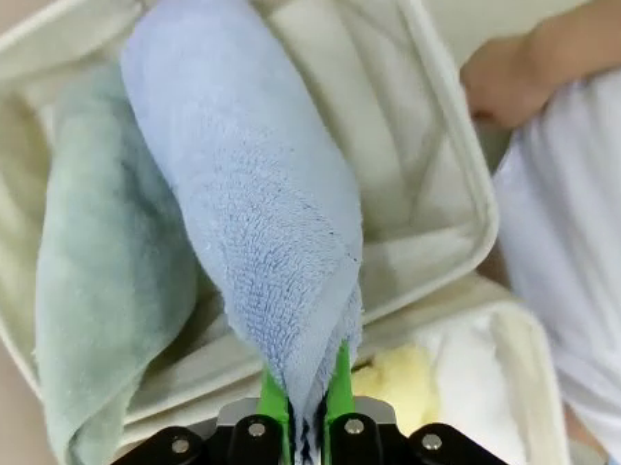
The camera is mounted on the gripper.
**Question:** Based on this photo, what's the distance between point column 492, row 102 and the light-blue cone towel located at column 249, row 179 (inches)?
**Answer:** about 12.0 inches

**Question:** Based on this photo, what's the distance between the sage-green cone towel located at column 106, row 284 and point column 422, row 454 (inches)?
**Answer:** about 7.5 inches

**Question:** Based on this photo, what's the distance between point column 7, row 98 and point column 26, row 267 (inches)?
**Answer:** about 5.1 inches

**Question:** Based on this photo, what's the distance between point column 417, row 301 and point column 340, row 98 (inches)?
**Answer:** about 6.3 inches

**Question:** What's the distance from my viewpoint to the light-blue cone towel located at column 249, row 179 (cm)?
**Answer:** about 14.6 centimeters

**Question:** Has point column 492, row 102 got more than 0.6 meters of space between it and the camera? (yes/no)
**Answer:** no

